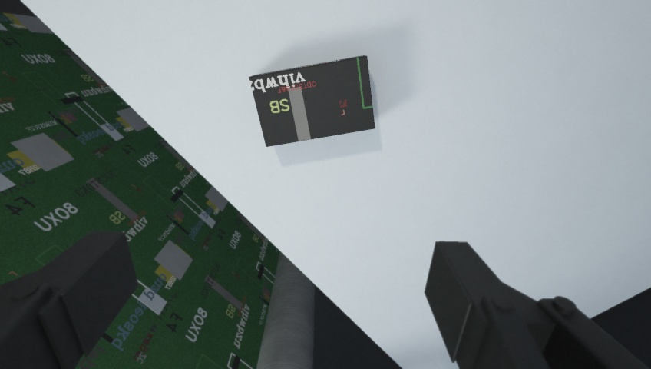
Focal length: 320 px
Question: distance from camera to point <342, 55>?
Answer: Roughly 322 mm

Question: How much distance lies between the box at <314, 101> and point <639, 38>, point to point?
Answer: Roughly 328 mm

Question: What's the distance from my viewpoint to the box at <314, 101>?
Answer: Roughly 306 mm

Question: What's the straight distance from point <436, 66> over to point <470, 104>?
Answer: Roughly 56 mm

